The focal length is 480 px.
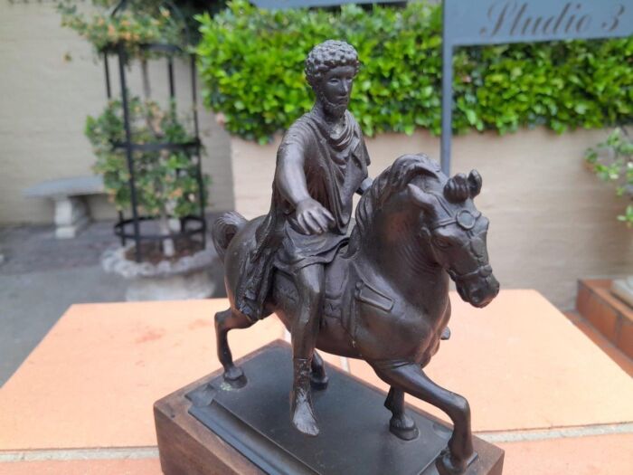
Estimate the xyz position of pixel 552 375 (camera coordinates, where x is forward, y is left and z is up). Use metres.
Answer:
(1.80, -0.88, -0.51)

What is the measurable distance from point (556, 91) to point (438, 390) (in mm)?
2443

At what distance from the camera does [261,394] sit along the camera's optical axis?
140cm

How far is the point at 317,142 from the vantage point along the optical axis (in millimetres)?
1100

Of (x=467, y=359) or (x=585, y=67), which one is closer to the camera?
(x=467, y=359)

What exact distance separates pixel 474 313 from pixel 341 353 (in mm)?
1326

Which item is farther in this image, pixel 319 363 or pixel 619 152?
pixel 619 152

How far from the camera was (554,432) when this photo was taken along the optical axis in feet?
4.96

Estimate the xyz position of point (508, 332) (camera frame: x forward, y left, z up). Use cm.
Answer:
(211, -84, -41)

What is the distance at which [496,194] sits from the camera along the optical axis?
3.11 meters

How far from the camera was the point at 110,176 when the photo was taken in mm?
3238

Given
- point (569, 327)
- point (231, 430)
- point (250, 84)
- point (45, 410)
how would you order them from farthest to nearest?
point (250, 84) → point (569, 327) → point (45, 410) → point (231, 430)

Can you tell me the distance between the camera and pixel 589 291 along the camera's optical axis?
9.67ft

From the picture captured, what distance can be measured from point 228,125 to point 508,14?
1675 mm

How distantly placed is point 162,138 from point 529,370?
2577 mm

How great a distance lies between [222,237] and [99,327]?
113cm

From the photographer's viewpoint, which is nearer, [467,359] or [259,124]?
[467,359]

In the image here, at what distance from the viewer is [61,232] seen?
514 cm

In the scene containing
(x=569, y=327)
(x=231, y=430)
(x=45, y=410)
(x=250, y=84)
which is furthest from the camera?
(x=250, y=84)

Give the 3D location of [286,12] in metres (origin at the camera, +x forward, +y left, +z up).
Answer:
(2.77, 0.17, 1.29)

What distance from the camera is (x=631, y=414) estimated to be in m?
1.58

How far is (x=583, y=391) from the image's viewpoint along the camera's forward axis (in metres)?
1.71

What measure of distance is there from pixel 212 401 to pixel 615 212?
2.89 meters
